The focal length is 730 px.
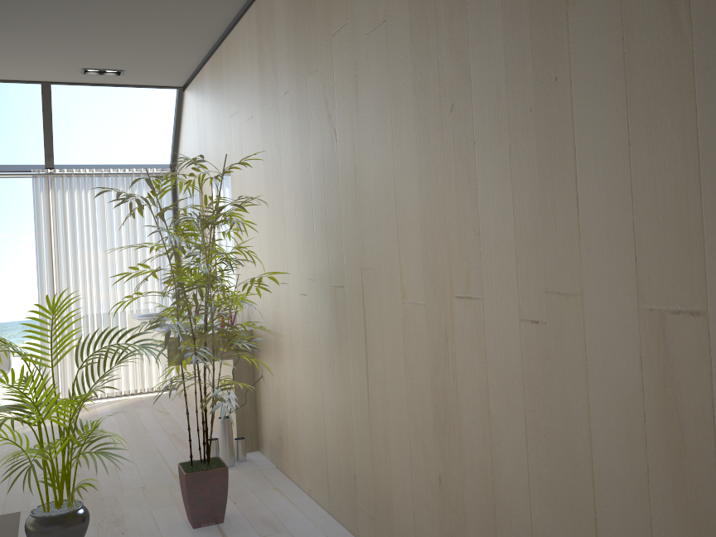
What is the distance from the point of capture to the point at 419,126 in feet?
8.08

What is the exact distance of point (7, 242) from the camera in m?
15.8

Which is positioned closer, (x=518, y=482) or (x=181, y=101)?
(x=518, y=482)

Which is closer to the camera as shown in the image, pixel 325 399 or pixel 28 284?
pixel 325 399

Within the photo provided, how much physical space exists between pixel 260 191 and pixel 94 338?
3.13 m

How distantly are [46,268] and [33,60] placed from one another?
6.50 feet

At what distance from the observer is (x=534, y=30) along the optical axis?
6.10 feet

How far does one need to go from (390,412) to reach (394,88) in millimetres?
1216

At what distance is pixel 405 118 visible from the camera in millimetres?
2554

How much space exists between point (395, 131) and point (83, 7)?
2.63 metres

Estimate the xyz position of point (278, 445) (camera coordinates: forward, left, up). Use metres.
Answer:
(4.29, 0.46, -1.02)

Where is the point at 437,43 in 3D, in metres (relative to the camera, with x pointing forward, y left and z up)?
(2.32, -0.25, 0.72)

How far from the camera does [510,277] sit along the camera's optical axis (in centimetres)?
203

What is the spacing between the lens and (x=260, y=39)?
416 cm

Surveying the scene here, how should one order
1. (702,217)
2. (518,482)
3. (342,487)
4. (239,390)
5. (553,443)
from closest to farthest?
(702,217) → (553,443) → (518,482) → (342,487) → (239,390)

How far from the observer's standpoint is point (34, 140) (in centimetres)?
1598

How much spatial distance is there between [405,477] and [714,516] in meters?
1.43

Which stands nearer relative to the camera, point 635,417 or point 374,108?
point 635,417

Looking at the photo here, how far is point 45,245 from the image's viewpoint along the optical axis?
21.5 feet

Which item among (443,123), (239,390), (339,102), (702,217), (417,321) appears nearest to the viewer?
(702,217)

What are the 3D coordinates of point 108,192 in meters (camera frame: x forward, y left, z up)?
(6.72, 2.27, 0.69)

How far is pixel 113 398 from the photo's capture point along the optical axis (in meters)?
6.84

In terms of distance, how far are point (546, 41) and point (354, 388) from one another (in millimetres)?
1788
